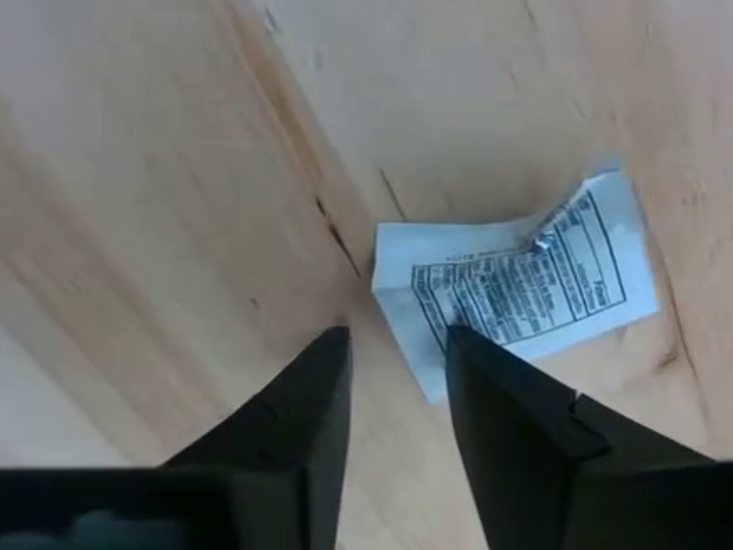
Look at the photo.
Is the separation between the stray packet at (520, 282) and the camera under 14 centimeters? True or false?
True.
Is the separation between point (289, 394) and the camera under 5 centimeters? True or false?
False.
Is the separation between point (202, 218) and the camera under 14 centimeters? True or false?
True.
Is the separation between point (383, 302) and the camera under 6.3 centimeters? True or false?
False.
